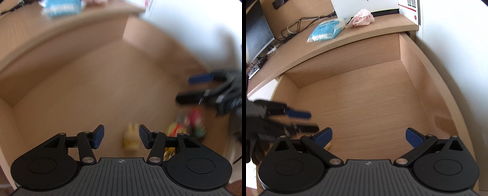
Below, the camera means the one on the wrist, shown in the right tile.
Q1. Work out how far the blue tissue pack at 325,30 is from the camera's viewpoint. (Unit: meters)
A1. The blue tissue pack at 325,30 sits about 0.243 m away.

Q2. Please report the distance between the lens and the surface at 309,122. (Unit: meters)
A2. Depth: 0.275 m.

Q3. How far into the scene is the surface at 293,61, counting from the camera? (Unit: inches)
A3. Depth: 10.7 in.

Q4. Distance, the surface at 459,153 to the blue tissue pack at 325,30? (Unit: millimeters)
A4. They're about 348 mm apart.

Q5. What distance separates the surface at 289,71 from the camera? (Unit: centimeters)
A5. 29.7 cm from the camera.

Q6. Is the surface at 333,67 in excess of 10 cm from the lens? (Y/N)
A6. Y

